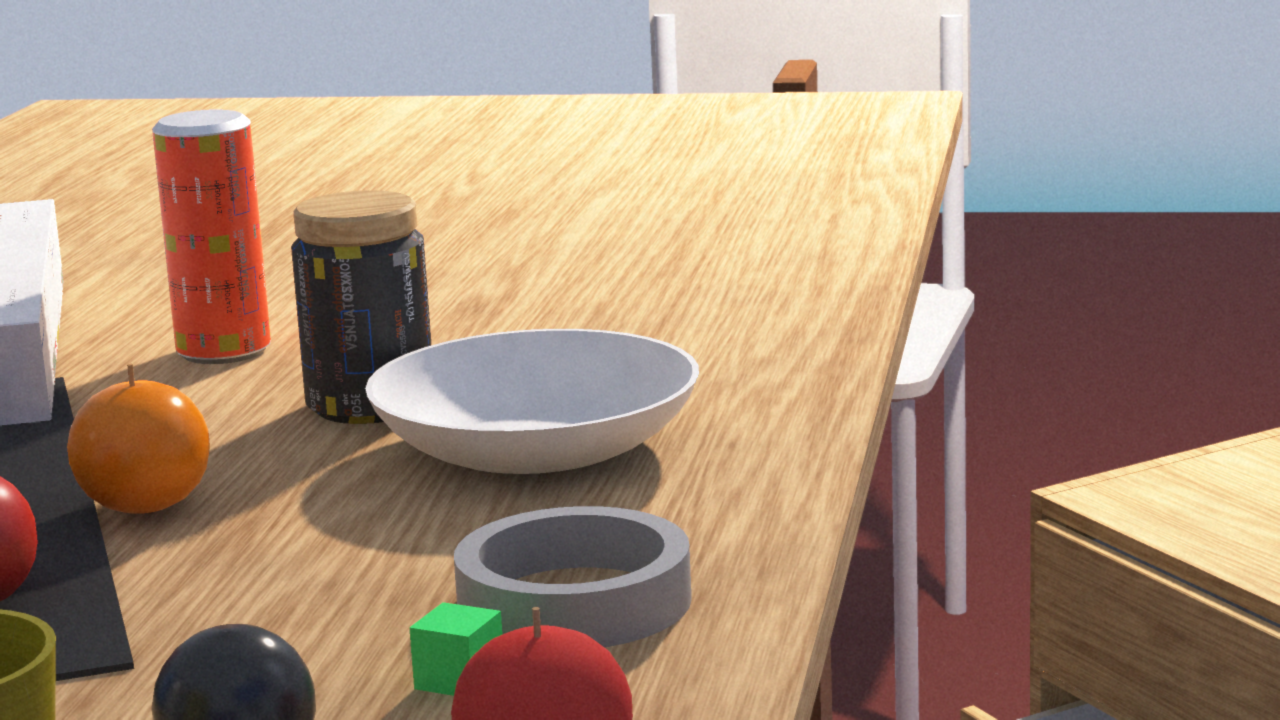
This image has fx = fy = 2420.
depth to the jar near [356, 295] (m):
1.20
camera range to the block near [449, 644] (m):
0.91
sensor-to-can near [212, 235] distance (m):
1.31
